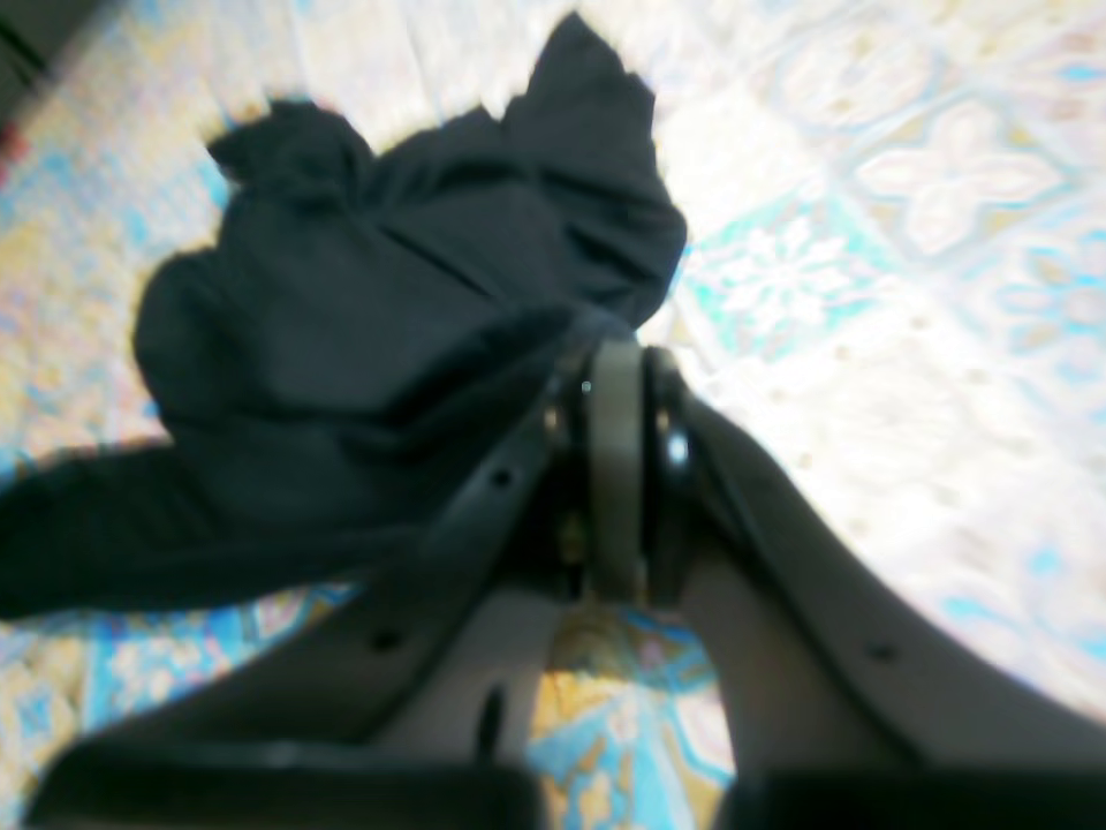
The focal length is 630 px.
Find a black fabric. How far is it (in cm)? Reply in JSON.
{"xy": [348, 341], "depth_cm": 31.9}
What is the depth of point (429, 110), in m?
0.420
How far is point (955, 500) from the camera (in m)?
0.233
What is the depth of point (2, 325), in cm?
49.0
